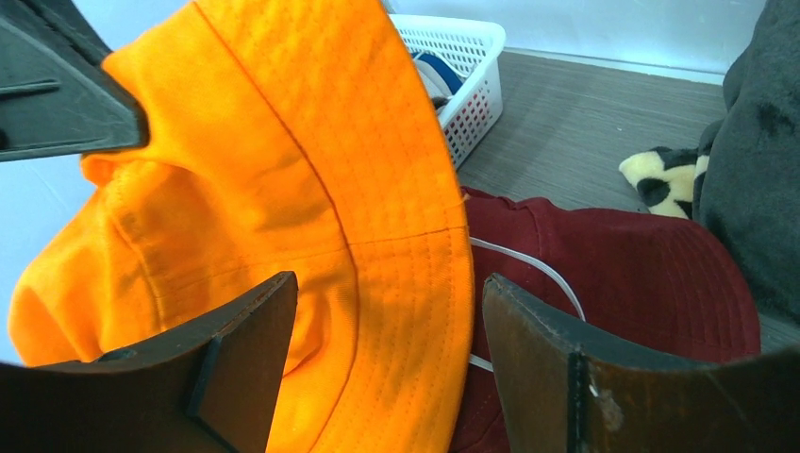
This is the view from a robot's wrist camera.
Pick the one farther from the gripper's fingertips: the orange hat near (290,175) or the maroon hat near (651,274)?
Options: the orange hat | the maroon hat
the maroon hat
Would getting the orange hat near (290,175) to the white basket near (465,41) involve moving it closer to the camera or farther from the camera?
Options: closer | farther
farther
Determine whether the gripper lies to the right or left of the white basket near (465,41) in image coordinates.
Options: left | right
left
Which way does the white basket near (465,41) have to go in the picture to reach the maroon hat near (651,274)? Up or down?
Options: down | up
down
